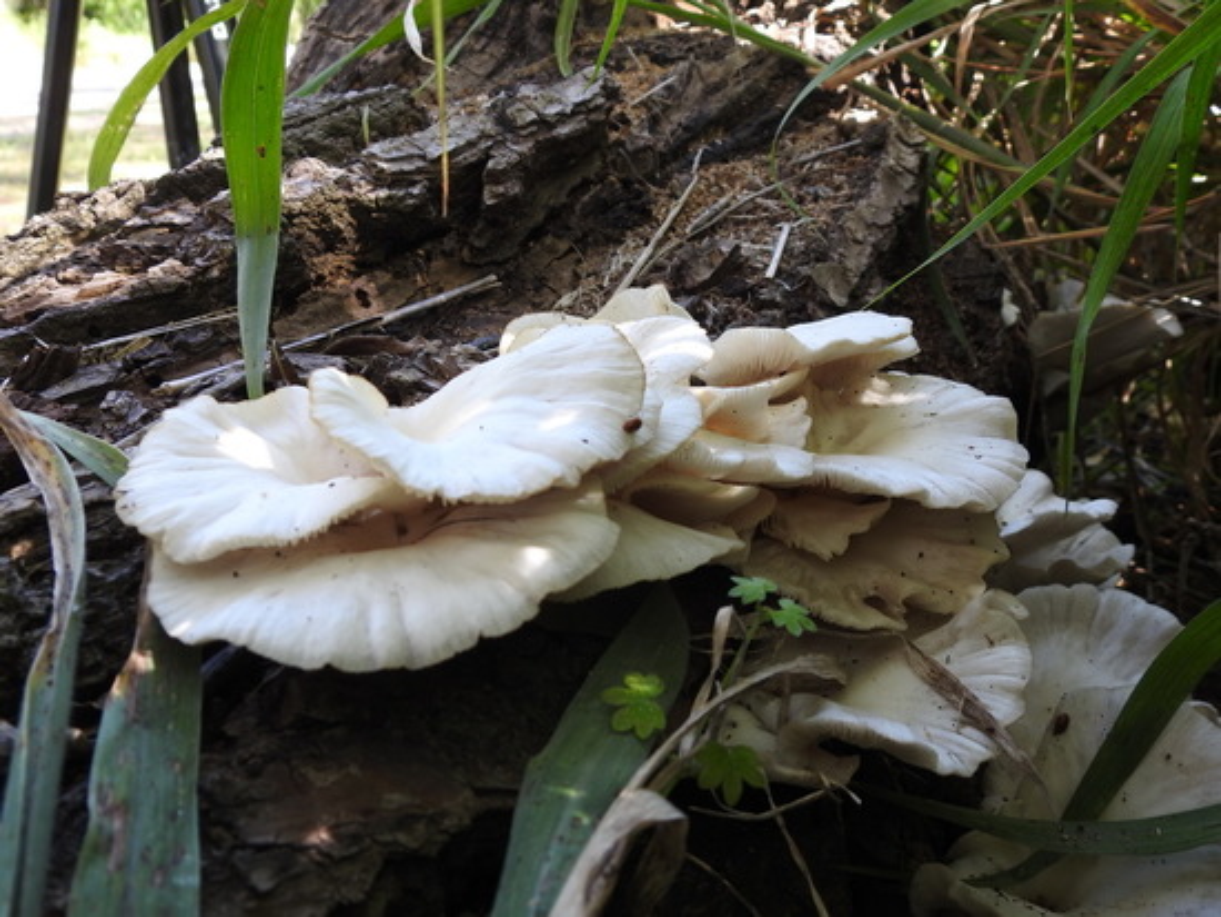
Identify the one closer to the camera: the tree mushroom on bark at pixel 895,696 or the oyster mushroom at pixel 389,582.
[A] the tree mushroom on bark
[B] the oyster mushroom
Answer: B
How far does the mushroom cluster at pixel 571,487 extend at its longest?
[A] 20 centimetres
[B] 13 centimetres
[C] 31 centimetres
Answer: A
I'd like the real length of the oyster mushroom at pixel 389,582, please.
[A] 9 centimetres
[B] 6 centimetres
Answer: A
